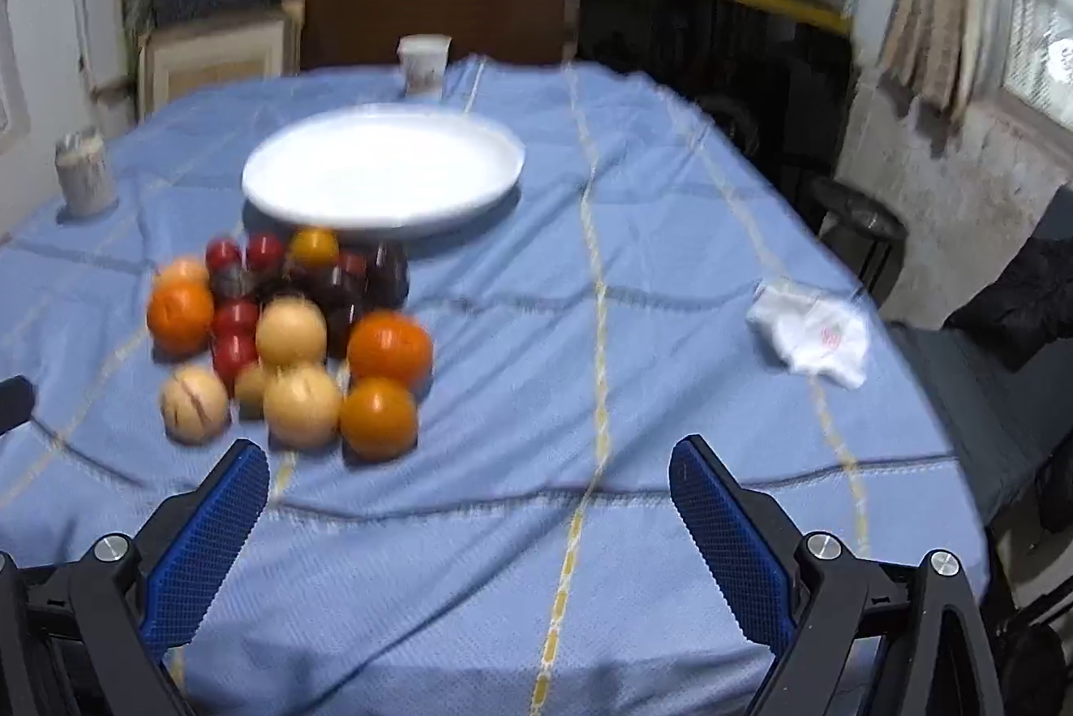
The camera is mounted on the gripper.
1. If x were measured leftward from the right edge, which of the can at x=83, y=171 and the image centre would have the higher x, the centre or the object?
The object
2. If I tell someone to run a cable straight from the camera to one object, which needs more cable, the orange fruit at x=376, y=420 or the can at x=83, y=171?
The can
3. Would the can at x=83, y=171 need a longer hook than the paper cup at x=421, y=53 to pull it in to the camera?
No
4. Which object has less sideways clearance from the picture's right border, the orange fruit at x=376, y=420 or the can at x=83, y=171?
The orange fruit
